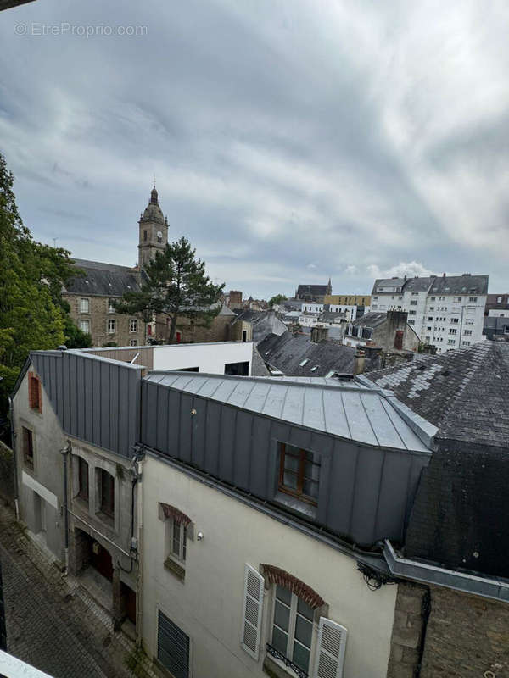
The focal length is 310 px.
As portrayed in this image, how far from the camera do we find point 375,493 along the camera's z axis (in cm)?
429

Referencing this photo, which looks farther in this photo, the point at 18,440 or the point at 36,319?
the point at 36,319

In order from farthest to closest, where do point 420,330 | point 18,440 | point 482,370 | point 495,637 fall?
point 420,330 > point 18,440 > point 482,370 > point 495,637

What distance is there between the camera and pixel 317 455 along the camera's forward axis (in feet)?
16.4

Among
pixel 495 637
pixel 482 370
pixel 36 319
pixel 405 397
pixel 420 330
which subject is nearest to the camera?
pixel 495 637

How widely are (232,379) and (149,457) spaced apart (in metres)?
2.68

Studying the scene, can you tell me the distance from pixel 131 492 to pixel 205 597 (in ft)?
9.23

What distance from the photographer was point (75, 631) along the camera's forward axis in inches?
335

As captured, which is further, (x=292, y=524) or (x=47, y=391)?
(x=47, y=391)

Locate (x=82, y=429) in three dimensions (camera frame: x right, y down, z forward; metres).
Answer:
(-4.76, 2.50, 8.55)

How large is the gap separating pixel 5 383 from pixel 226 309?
28900mm

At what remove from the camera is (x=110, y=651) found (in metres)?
8.04

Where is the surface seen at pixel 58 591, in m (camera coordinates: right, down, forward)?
(-6.14, 7.92, 9.69)

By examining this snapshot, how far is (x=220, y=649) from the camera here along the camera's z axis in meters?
6.11

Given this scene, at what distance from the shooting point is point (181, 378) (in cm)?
715

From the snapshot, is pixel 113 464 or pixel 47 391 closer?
pixel 113 464

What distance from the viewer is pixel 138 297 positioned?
1190 inches

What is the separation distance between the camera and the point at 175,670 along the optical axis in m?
7.11

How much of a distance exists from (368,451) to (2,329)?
14.7 m

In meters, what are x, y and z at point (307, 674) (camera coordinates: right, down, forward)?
(0.86, 5.44, 5.00)

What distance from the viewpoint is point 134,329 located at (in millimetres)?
41031

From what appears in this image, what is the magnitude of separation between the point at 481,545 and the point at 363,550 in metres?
1.44

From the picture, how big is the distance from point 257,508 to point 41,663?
7935mm
